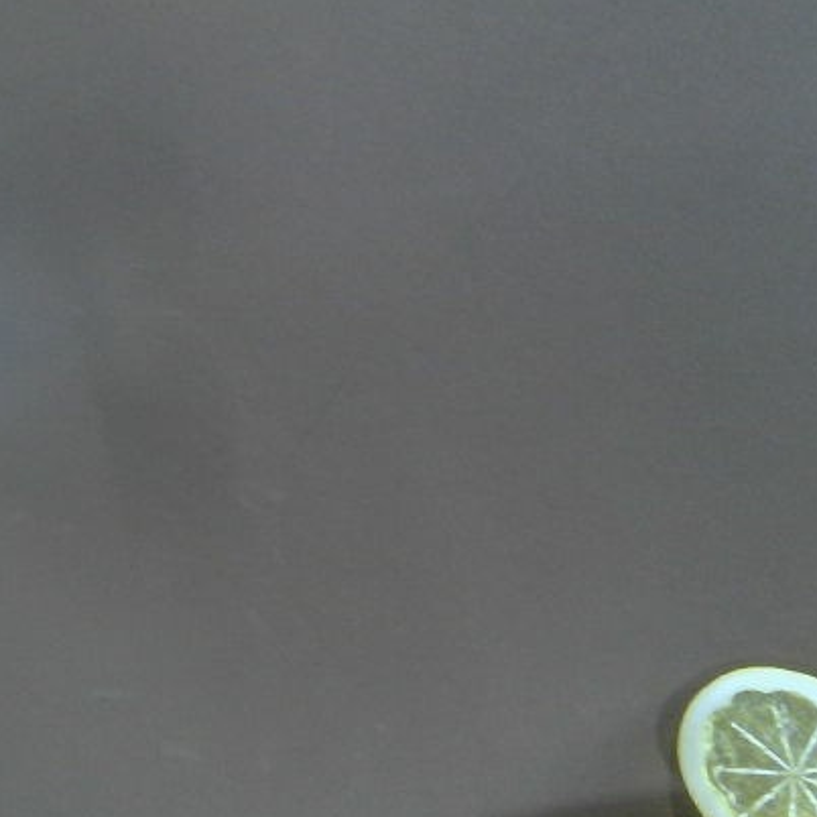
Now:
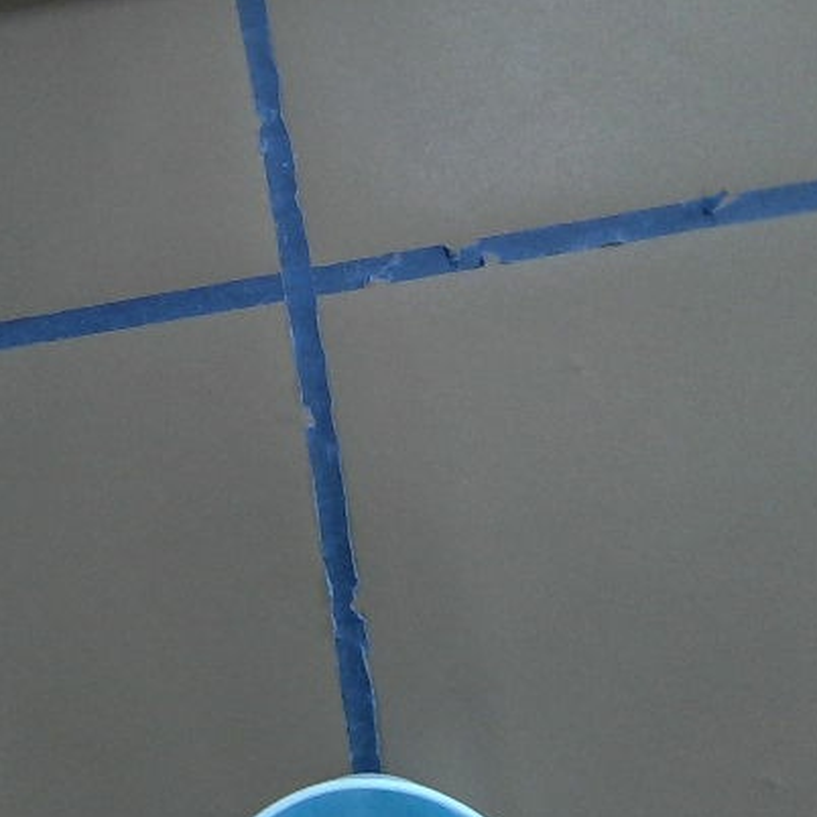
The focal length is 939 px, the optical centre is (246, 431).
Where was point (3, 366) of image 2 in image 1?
out of view
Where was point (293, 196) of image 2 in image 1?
out of view
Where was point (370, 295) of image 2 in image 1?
out of view
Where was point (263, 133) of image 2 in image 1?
out of view
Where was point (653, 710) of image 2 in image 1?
[74, 227]
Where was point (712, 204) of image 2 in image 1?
out of view
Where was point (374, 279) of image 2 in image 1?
out of view
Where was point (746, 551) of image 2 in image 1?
[146, 105]
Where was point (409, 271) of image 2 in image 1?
out of view
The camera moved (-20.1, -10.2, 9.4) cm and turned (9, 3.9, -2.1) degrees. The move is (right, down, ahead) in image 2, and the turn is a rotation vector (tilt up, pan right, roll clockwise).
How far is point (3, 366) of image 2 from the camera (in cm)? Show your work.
Match in image 1: out of view, so can't triangulate
Estimated depth ≈ 31.0 cm
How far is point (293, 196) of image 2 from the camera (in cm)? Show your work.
Match in image 1: out of view, so can't triangulate
Estimated depth ≈ 30.9 cm
